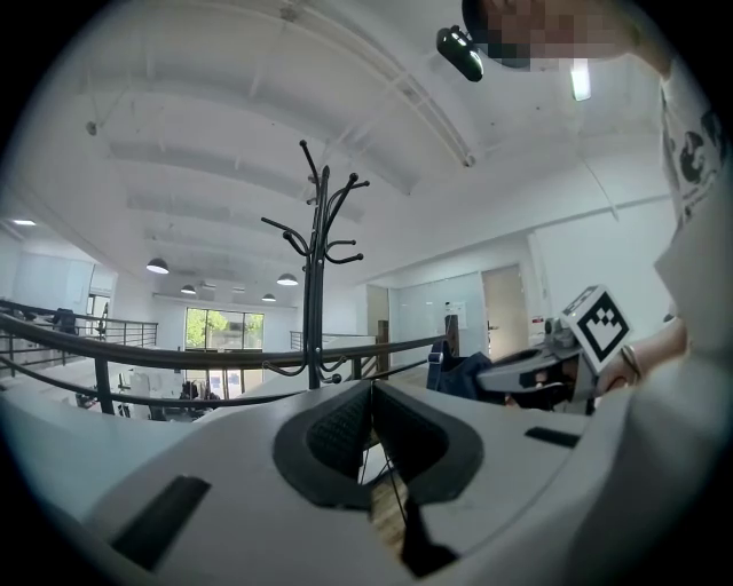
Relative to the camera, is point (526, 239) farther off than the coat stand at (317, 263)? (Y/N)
Y.

